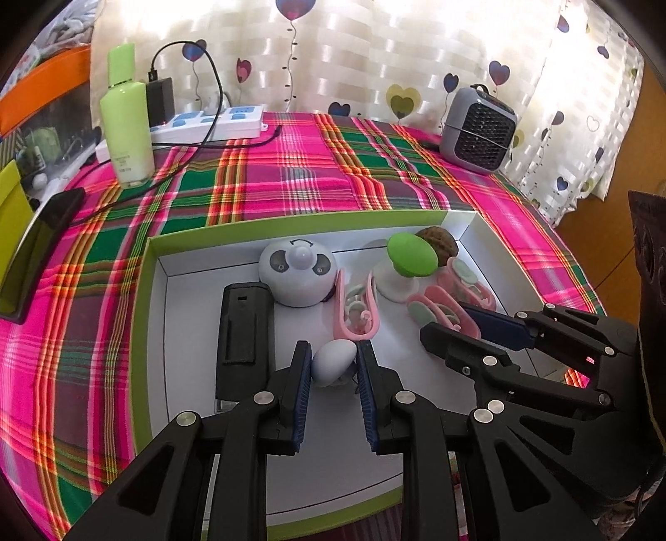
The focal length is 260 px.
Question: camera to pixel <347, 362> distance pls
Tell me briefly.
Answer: Roughly 10.7 centimetres.

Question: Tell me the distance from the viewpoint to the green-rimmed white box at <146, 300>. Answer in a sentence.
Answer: The depth is 10.3 centimetres.

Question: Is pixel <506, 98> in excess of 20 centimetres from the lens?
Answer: yep

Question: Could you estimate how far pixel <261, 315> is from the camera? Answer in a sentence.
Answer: The depth is 11.7 centimetres.

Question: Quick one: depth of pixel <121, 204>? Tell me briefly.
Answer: Estimated at 17.4 centimetres.

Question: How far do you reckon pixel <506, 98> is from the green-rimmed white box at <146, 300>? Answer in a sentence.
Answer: It comes to 70.0 centimetres.

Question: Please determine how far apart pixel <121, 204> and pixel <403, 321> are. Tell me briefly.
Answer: ~26.4 centimetres

